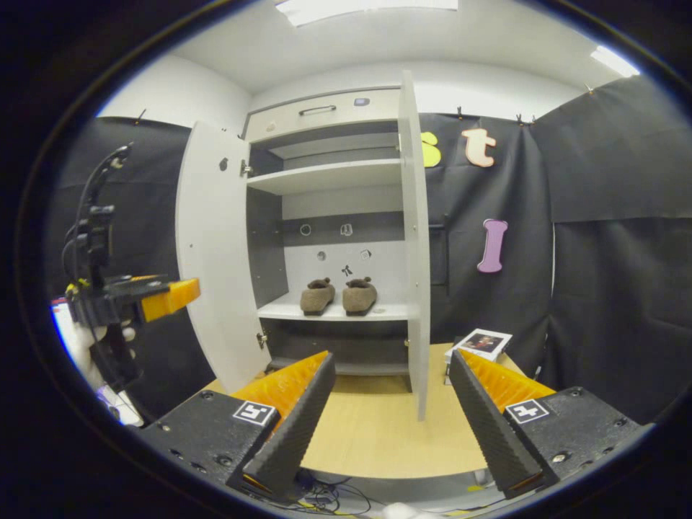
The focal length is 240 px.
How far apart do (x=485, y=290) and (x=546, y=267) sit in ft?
1.273

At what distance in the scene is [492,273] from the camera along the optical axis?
977 mm

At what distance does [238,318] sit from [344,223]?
557 mm

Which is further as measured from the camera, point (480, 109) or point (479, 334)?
point (480, 109)

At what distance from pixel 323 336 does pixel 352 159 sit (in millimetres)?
819

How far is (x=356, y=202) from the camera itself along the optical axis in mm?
880

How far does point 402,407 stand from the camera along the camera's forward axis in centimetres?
56.3

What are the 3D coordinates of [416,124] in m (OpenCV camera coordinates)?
(0.099, -0.245, 0.294)

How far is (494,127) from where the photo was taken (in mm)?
904

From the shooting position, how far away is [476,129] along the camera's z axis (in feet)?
3.121

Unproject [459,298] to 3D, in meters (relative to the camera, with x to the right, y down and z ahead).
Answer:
(0.558, 0.223, 1.027)

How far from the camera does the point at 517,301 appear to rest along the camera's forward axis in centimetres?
94.4

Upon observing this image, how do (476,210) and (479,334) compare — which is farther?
(476,210)

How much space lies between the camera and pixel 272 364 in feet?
2.229

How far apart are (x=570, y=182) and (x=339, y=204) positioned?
3.613 ft

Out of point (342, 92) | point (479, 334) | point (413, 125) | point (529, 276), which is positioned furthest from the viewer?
point (529, 276)

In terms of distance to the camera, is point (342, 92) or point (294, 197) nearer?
point (342, 92)

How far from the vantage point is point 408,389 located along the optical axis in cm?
65.0

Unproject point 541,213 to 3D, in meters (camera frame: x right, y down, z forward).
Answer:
(0.993, -0.291, 0.851)

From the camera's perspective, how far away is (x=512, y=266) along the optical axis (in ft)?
3.087

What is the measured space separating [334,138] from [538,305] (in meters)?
1.329

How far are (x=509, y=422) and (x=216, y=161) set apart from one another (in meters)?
0.693

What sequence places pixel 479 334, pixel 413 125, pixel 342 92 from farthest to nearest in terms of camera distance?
1. pixel 479 334
2. pixel 342 92
3. pixel 413 125
